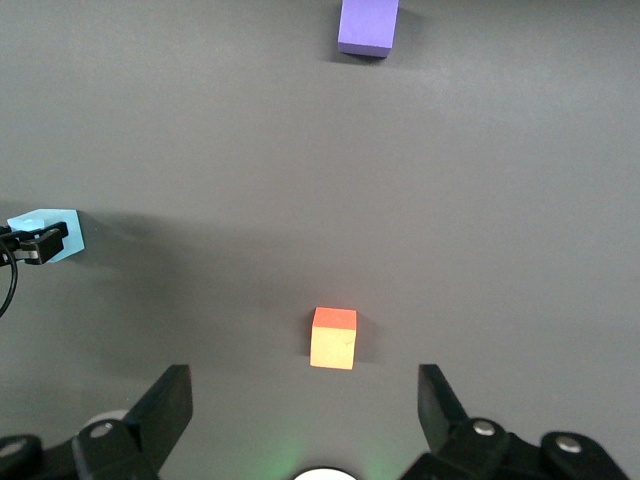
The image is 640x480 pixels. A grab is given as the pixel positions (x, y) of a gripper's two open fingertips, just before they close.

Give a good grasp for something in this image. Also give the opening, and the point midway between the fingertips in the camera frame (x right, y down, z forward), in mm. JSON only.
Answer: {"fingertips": [[306, 335], [361, 339]], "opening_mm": 79, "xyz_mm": [16, 138, 559]}

